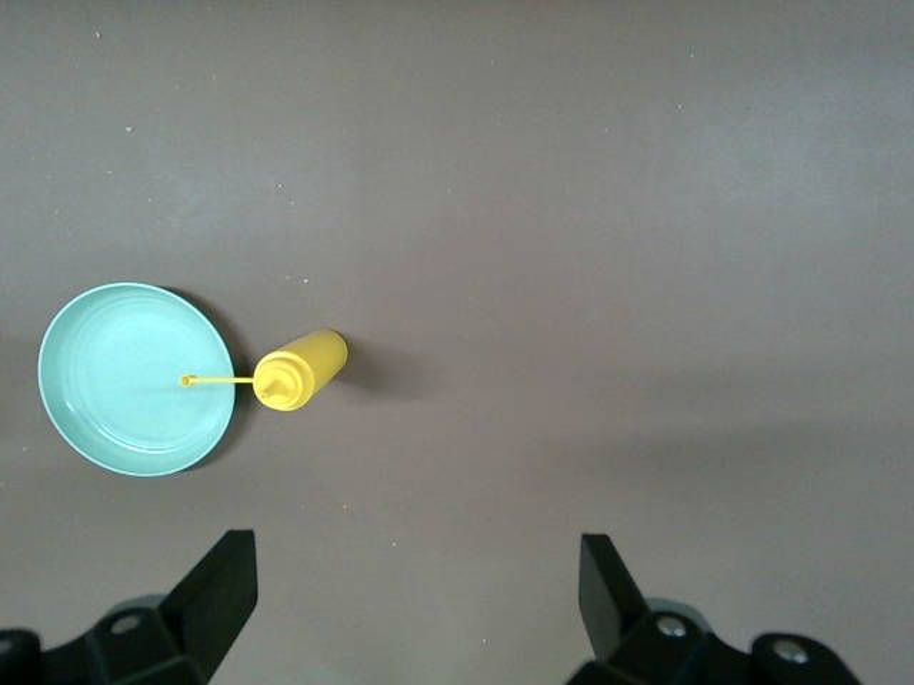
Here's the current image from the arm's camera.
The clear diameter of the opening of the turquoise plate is 19 cm.
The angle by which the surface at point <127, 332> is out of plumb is 88°.
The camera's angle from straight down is 9°.
